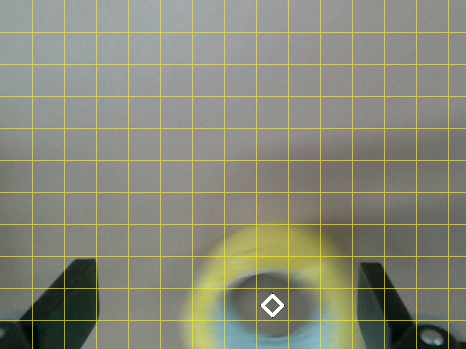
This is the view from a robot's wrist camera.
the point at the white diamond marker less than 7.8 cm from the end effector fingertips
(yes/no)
No
